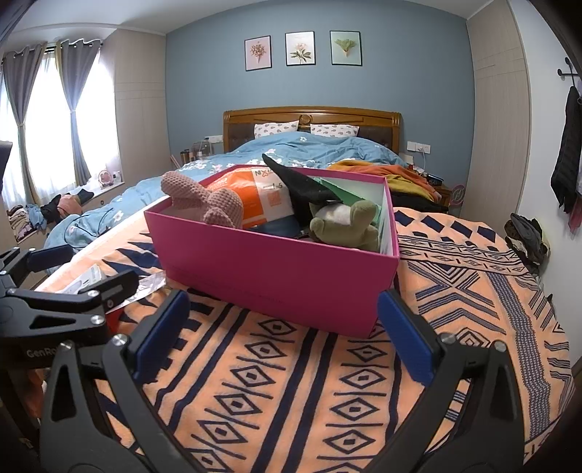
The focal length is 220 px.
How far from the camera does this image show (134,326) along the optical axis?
0.685 feet

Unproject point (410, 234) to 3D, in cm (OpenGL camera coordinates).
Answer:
(25.2, -1.4, -39.0)

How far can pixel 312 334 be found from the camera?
0.21 meters

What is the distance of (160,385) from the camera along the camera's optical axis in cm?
15.2

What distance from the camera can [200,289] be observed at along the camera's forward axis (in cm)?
27.3

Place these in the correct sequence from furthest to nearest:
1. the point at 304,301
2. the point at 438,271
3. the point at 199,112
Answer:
1. the point at 199,112
2. the point at 438,271
3. the point at 304,301

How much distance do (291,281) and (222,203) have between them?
0.11m

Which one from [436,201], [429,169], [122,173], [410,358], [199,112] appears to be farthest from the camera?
[199,112]

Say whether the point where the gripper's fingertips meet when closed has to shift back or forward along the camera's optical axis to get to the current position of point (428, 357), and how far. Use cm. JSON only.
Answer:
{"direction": "back", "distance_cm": 7.5}

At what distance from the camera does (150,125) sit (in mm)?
2215

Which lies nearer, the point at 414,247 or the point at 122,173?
the point at 414,247

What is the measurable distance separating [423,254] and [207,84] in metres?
2.70

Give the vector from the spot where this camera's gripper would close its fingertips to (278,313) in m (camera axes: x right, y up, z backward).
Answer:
(-0.005, -0.057, -0.102)

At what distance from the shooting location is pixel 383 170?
88.3 centimetres

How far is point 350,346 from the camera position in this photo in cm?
19.7

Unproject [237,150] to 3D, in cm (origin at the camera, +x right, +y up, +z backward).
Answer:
(-39.0, 68.0, -186.2)

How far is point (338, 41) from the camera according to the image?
152.9 cm

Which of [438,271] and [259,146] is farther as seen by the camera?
[259,146]

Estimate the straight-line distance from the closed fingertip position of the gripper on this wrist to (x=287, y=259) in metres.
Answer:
0.06

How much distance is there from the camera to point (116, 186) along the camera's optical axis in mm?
1968

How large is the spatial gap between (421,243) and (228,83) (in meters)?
2.49

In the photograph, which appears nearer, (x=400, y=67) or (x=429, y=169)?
(x=400, y=67)

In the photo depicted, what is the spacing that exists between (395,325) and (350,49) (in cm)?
234.2

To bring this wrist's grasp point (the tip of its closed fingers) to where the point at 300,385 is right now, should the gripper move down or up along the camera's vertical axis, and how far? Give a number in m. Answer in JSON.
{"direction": "down", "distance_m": 0.105}

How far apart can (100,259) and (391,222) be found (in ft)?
1.60

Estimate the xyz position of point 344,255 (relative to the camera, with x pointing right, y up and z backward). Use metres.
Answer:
(0.049, -0.022, -0.169)

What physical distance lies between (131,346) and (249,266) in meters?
0.16
